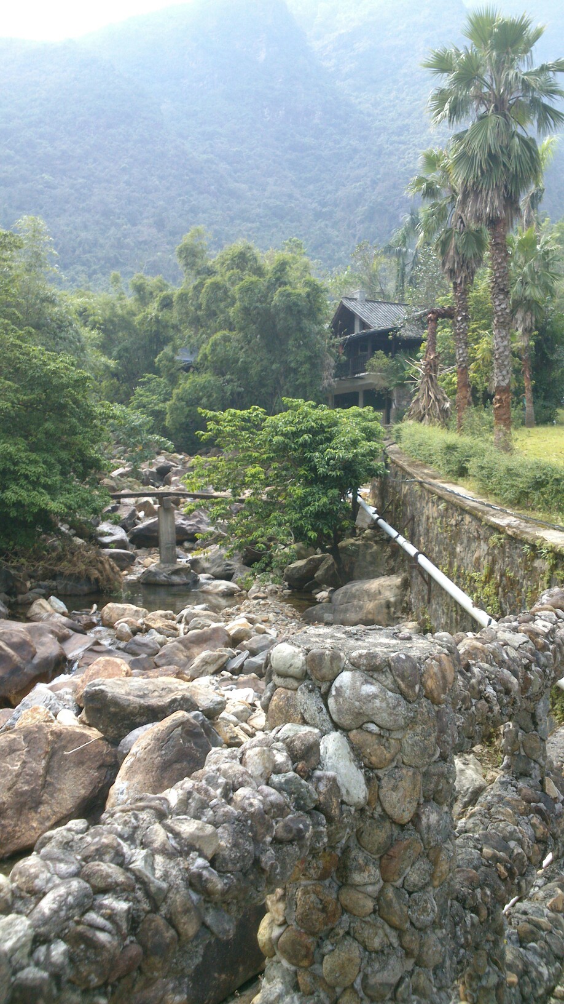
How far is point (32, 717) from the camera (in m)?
5.63
